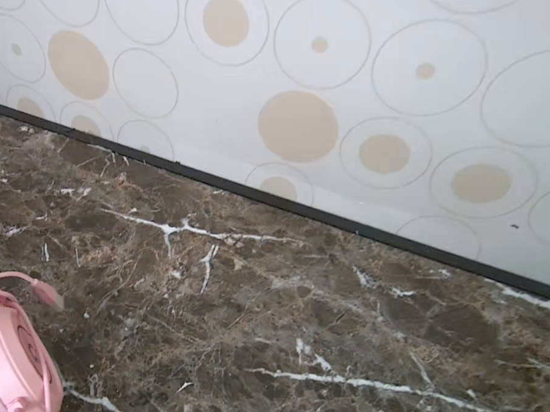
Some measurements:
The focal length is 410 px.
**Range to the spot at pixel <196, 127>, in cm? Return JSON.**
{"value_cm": 59.8}

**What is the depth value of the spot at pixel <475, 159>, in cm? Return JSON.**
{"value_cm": 53.5}

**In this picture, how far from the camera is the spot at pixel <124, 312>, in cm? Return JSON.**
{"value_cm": 45.2}

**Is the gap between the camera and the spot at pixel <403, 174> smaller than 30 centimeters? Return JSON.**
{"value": false}

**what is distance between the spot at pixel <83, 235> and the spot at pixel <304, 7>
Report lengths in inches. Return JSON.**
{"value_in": 14.5}

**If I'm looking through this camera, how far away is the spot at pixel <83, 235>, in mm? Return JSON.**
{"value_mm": 503}

